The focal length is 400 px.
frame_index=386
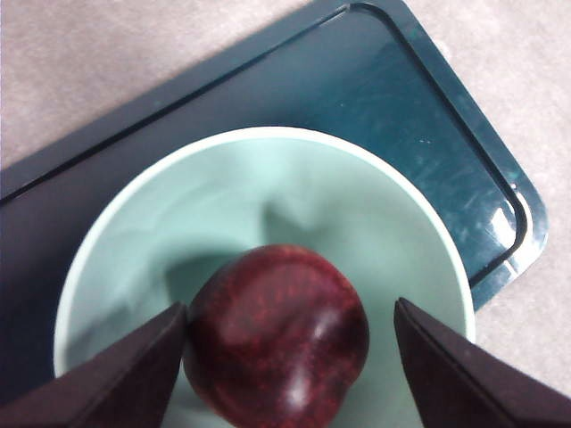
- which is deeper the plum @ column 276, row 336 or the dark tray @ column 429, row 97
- Depth comparison of the plum @ column 276, row 336 and the dark tray @ column 429, row 97: the farther is the dark tray.
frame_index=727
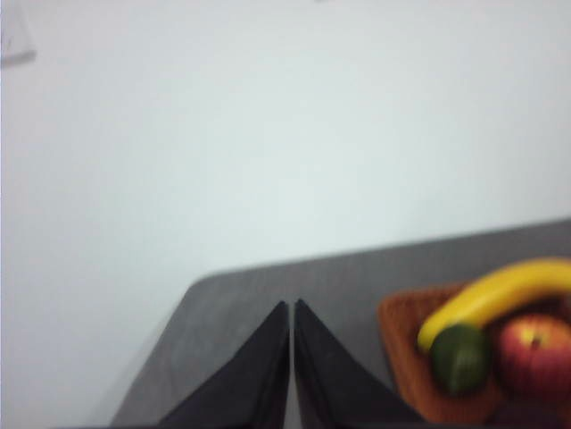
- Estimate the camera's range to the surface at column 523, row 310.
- From the viewpoint of this photo, the surface at column 523, row 310 is 0.444 m away.
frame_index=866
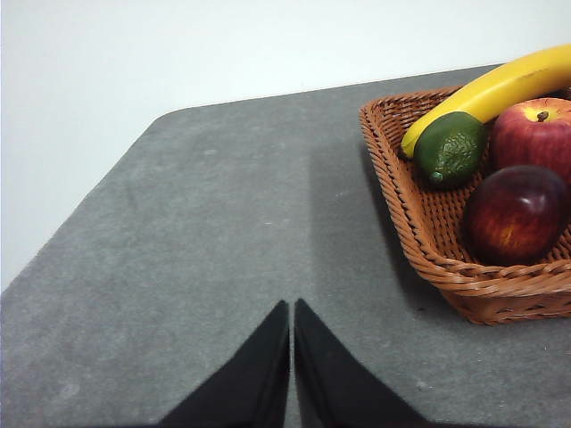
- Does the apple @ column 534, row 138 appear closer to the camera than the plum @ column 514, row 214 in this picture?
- No.
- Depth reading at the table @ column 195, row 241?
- In this image, the depth of the table @ column 195, row 241 is roughly 0.367 m.
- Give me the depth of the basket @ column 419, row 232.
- From the look of it, the basket @ column 419, row 232 is 0.234 m from the camera.
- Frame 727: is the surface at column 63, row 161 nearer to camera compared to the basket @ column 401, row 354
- No.
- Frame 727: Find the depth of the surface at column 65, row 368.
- The distance from the camera to the surface at column 65, row 368 is 0.836 m.
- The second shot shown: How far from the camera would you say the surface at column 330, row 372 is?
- From where the picture was taken, the surface at column 330, row 372 is about 0.081 m away.
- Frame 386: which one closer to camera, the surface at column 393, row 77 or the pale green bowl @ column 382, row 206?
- When the surface at column 393, row 77 and the pale green bowl @ column 382, row 206 are compared by distance to the camera, the closer is the pale green bowl @ column 382, row 206.
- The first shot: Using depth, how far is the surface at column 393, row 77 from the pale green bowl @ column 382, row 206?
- The pale green bowl @ column 382, row 206 lies at a distance from the surface at column 393, row 77 of about 0.091 m.
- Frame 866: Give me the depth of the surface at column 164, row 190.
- From the lens, the surface at column 164, row 190 is about 0.461 m away.
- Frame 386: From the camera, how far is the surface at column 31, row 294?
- The camera's distance to the surface at column 31, row 294 comes out to 0.159 m.
